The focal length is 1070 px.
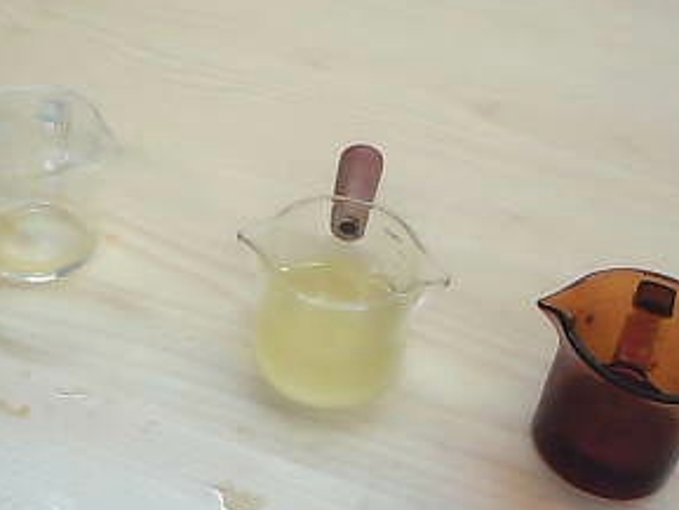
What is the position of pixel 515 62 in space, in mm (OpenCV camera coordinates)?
(97, -107, 600)

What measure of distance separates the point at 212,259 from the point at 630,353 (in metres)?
0.171

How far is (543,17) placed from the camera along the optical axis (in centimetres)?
63.8

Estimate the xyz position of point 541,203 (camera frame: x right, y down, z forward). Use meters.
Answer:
(0.094, -0.025, 0.512)

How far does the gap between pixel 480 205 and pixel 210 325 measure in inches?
5.85

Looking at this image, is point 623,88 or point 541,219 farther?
point 623,88

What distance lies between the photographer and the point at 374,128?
54.1 centimetres

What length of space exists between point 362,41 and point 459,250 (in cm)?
17.1

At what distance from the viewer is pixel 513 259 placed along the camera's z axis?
0.481m

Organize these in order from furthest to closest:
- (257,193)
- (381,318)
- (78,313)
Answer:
(257,193) > (78,313) > (381,318)

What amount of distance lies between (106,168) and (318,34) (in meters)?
0.166

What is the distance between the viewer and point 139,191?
484 mm

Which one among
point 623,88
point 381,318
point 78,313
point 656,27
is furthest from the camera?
point 656,27

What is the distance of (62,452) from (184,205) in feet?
0.463

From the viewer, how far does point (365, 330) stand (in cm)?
38.8

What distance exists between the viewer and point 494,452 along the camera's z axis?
0.404 metres

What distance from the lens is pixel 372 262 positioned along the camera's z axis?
1.404 feet

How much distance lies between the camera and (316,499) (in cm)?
37.8

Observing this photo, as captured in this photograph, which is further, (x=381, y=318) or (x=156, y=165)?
(x=156, y=165)

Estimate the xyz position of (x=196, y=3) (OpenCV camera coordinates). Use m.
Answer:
(-0.083, -0.146, 0.609)

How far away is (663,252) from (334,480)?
0.201 metres

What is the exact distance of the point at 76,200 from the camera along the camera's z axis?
47.4cm
